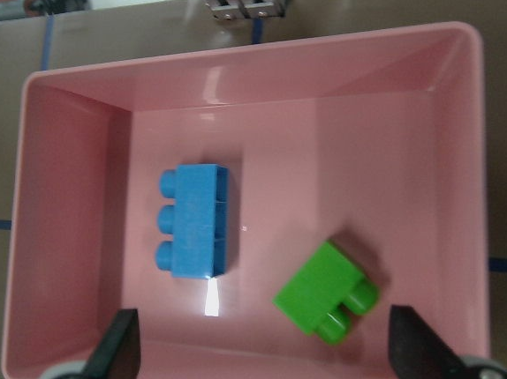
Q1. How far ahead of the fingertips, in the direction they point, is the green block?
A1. 143 mm

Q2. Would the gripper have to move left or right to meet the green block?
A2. Right

